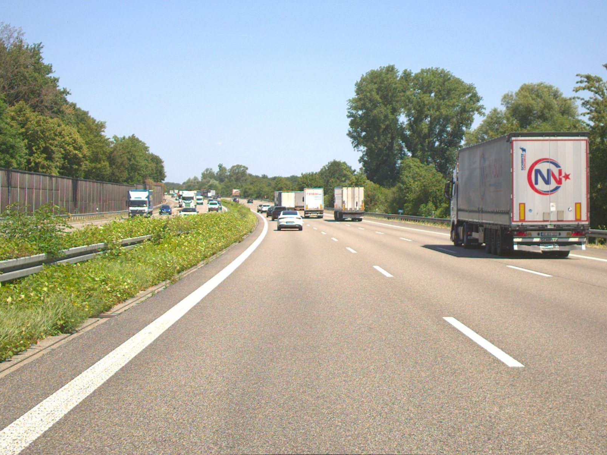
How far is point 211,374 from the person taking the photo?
1232cm

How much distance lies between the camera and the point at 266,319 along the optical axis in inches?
737

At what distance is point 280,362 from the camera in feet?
43.6

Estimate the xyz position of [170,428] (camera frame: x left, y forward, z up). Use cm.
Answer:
(94, 921, -141)

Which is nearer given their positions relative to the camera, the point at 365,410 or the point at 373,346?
the point at 365,410

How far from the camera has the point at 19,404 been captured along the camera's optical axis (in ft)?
34.6

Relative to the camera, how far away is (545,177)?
40636mm

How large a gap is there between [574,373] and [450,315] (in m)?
6.90

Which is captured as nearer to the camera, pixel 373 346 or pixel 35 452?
pixel 35 452

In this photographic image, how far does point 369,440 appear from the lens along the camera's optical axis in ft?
28.8

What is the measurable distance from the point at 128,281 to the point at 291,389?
11117mm

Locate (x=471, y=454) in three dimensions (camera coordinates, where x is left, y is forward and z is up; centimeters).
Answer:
(-107, 823, -143)

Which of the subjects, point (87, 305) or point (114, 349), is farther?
point (87, 305)

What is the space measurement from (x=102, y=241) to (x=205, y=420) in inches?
674

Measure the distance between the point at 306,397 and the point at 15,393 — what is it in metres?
2.47

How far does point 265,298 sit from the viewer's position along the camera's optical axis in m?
22.9

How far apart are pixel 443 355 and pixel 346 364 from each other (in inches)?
55.9

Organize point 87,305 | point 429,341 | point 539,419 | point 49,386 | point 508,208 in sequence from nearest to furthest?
1. point 539,419
2. point 49,386
3. point 429,341
4. point 87,305
5. point 508,208

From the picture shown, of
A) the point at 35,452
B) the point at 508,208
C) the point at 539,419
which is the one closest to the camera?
the point at 35,452

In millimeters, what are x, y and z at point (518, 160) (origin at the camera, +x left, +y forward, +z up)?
(-7087, 42875, 2194)

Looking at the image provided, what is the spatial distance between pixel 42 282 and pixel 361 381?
922 centimetres

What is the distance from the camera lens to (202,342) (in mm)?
15227

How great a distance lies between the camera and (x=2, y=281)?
18.1 m
